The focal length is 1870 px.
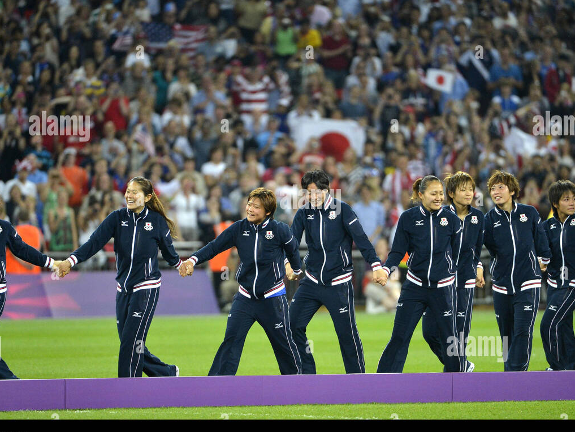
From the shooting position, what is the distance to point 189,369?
75.7ft

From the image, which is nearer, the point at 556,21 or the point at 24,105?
the point at 24,105

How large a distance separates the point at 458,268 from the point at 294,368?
2.67 m

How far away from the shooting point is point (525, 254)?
2081cm

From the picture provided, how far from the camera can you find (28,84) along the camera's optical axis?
42.4 meters

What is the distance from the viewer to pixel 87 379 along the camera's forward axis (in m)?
16.8

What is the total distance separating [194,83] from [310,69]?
3087mm

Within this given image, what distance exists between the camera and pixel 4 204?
3757 cm

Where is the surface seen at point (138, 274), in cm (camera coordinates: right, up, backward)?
(-148, -58, -1856)

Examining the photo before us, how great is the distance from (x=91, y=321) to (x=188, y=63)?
12.5 m

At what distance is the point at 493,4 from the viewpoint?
50.3m

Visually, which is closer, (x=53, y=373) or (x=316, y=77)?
(x=53, y=373)

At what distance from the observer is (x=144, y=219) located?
746 inches

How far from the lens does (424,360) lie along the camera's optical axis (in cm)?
2503

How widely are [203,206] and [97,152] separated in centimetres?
286

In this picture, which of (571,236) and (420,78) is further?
(420,78)

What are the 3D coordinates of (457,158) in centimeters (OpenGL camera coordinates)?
(396, 134, -4340)

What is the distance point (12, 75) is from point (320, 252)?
78.8ft

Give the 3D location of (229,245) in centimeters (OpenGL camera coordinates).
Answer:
(-60, -30, -1927)

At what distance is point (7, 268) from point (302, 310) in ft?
58.3

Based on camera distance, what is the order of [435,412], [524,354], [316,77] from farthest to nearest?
[316,77], [524,354], [435,412]

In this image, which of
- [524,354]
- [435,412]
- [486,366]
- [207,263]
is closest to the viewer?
[435,412]

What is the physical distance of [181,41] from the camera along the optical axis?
4762 cm
